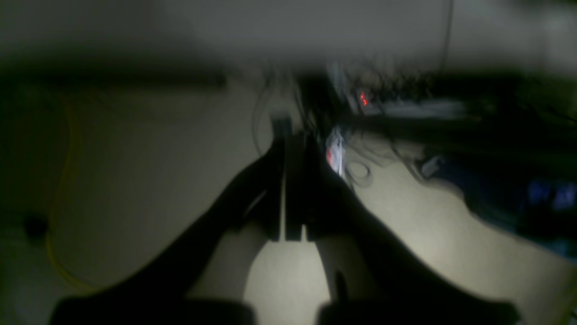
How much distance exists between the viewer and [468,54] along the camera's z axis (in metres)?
0.133

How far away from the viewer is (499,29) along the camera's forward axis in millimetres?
130

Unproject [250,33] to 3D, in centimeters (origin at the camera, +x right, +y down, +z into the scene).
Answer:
(-1.9, -5.8, 10.8)

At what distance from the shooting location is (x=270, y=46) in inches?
4.44

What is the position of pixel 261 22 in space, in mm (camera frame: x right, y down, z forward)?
(-14, -63, 107)

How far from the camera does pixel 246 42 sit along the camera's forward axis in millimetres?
109

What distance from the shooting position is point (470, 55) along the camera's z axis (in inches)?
5.24

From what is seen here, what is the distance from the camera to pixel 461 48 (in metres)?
0.131

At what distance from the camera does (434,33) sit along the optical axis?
0.125 m

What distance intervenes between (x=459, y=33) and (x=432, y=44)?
1.5 cm

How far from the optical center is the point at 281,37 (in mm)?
112

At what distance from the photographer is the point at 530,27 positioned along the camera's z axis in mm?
134

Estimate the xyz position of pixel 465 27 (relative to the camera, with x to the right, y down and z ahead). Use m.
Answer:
(0.090, -0.072, 0.127)
